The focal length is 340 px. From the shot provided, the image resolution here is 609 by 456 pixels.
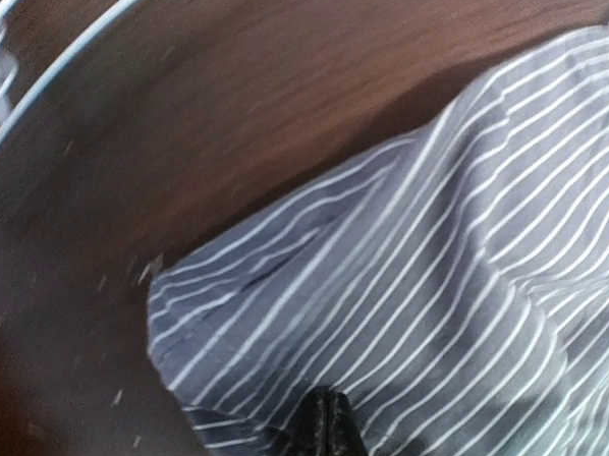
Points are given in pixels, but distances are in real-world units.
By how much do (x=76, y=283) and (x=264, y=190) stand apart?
76mm

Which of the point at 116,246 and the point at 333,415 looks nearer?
the point at 333,415

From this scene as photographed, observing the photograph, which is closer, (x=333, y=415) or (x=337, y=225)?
(x=333, y=415)

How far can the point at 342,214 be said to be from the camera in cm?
9.8

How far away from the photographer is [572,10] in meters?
0.094

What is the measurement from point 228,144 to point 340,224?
0.137 ft

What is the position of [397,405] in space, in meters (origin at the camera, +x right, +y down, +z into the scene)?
(0.029, 0.056, 0.095)

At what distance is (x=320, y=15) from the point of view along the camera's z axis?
0.101m

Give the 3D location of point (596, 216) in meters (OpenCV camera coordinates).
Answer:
(0.105, -0.005, 0.092)

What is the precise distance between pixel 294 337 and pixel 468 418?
6.5cm

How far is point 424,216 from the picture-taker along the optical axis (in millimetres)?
98

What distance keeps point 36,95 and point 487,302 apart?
0.624 feet

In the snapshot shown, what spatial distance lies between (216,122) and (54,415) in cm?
13.4

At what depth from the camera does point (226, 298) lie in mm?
96

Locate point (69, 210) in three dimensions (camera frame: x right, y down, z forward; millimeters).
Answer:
(-85, -7, 105)

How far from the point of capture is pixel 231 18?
0.340ft

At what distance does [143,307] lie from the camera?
0.330ft

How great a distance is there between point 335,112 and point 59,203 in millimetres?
104

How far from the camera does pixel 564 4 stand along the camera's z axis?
0.095 metres

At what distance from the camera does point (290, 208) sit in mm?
98
